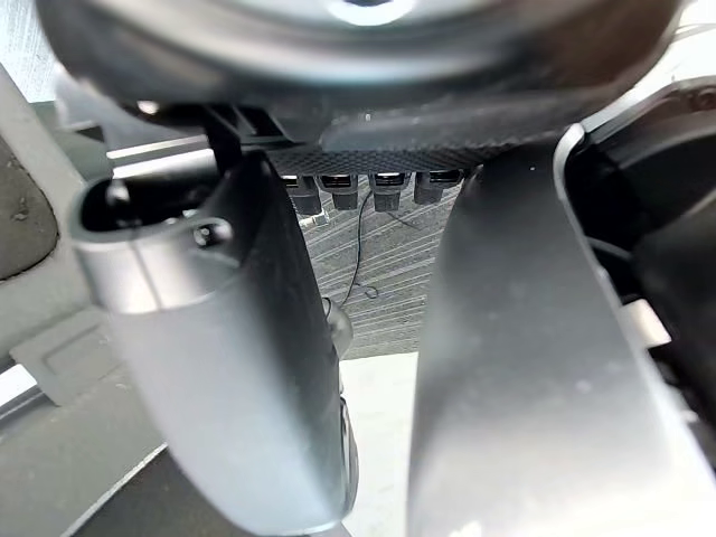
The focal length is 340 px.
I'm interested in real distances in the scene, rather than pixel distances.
Let me check the distance from the spot at 660,157 to the spot at 450,439. From the spot at 660,157 to the spot at 450,439 it is 2.8 in.
I need the actual distance from the spot at 321,374 to the spot at 412,153, not the on-screen one. The spot at 412,153 lies at a distance from the spot at 321,374 of about 2.4 in.
How far is the spot at 660,157 from me, looking through this camera? The z-distance from the camera to the spot at 660,157 is 2.7 in.
Which lies at the greater depth: the spot at 461,368 or the spot at 412,153? Depth comparison of the spot at 461,368 and the spot at 412,153: the farther is the spot at 412,153.
